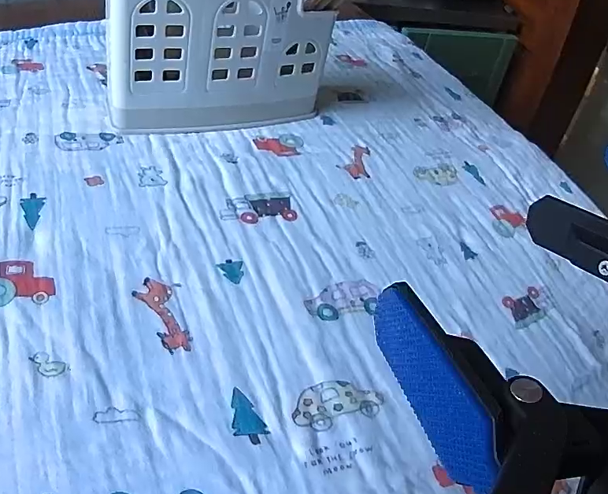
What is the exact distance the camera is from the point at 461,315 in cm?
31.9

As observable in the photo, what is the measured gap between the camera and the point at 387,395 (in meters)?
0.266

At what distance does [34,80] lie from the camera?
391 mm

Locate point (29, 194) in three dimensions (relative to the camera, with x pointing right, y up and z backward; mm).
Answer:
(-186, 31, -293)

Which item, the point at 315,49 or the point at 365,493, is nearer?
the point at 365,493

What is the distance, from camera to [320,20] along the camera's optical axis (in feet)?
1.224

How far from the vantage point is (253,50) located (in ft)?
1.184

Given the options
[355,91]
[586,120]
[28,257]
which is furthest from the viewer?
[586,120]

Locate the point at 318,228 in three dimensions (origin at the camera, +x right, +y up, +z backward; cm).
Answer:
(1.0, 1.3, -34.4)

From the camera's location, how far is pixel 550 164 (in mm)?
491

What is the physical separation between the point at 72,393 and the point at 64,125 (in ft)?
0.791

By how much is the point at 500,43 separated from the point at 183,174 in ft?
3.213

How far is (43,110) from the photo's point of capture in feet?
1.198

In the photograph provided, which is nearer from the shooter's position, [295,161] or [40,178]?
[40,178]

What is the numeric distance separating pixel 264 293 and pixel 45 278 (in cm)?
13.1

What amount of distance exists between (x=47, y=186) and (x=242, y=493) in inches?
9.45

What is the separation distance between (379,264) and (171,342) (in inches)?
5.91

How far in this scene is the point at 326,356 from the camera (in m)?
0.275

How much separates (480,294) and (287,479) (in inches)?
7.49

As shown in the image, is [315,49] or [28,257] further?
[315,49]

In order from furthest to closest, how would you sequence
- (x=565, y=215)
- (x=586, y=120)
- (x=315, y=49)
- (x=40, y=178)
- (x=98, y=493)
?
(x=586, y=120) > (x=315, y=49) > (x=40, y=178) > (x=98, y=493) > (x=565, y=215)

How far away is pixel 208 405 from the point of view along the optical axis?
0.238m

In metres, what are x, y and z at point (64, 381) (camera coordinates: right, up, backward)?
(-0.117, -0.074, -0.221)
